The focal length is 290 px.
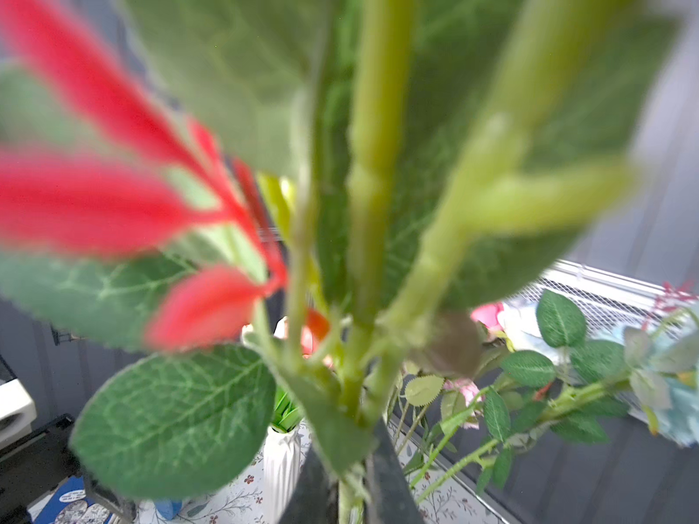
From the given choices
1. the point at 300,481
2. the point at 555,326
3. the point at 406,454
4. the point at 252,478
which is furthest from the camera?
the point at 252,478

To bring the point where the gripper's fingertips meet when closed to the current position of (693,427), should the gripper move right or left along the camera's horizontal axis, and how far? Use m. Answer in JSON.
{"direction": "right", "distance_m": 0.197}

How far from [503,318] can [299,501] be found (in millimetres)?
285

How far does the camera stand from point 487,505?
570mm

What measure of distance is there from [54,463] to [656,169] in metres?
0.693

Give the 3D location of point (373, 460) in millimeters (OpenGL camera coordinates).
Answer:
(6, -45, -72)

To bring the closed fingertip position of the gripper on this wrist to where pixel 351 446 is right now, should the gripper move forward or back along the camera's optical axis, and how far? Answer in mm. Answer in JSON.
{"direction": "back", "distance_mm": 27}

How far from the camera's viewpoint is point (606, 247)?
0.414 m

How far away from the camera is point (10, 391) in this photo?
0.193 m

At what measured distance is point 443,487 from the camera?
0.596 meters

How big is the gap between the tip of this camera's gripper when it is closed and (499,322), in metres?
0.250

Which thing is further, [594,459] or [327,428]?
[594,459]

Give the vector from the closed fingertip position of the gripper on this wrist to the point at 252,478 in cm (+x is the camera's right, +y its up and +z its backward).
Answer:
(-18.8, -33.8, -47.8)

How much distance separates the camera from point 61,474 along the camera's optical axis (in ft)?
0.818

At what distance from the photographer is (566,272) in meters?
0.440

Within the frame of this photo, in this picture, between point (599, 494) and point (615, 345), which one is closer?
point (615, 345)

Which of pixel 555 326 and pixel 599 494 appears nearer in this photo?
pixel 555 326

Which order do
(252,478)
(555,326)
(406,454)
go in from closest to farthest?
(555,326), (406,454), (252,478)

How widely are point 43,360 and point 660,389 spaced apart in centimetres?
89.6

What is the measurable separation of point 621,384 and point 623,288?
0.267 m

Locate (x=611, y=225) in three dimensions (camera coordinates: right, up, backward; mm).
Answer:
(370, 49, -406)

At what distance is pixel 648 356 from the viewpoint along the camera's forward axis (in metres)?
0.195

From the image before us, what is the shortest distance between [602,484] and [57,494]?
866 millimetres

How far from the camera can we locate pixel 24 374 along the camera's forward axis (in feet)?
1.884

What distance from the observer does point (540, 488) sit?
52.0 cm

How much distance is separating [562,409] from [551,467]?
40.0 centimetres

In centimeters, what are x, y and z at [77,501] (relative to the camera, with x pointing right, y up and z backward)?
(-43.5, -35.8, -48.3)
